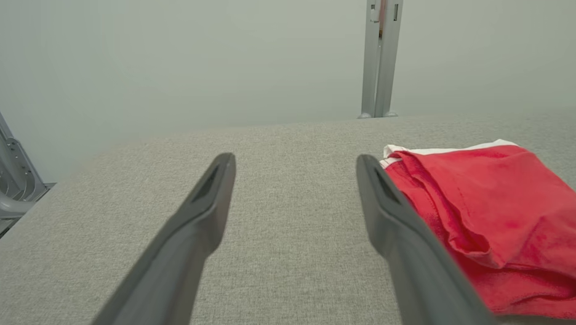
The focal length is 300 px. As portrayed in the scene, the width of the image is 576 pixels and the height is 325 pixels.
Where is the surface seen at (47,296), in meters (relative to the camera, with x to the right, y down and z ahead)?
(-0.201, 0.113, 0.246)

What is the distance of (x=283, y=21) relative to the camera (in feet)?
2.17

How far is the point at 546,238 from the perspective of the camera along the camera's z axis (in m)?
0.19

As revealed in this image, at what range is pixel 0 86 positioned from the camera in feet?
2.40

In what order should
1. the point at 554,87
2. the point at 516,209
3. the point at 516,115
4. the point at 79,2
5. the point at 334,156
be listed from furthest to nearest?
the point at 554,87, the point at 79,2, the point at 516,115, the point at 334,156, the point at 516,209

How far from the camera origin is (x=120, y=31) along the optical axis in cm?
66.9

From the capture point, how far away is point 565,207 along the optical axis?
0.21 metres

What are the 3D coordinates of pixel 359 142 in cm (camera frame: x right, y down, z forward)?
(9.7, -2.7, 40.3)

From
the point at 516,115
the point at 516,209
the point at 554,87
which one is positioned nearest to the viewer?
the point at 516,209

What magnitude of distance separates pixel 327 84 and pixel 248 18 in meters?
0.24

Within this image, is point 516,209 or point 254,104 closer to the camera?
point 516,209

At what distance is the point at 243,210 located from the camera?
0.31m

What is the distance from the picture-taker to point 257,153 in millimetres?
402

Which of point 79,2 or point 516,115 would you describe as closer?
point 516,115

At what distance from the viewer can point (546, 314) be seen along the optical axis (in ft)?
0.60

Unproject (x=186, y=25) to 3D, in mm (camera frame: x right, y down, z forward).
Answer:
(-230, -312, 665)

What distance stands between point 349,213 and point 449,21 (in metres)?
0.61

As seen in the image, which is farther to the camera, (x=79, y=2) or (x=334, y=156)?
(x=79, y=2)

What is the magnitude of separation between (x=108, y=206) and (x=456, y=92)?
80.0 centimetres

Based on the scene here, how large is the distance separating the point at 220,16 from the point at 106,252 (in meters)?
0.56

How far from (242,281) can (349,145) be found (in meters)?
0.23

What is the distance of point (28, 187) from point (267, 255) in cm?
101.0

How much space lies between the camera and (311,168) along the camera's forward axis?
35.8 cm
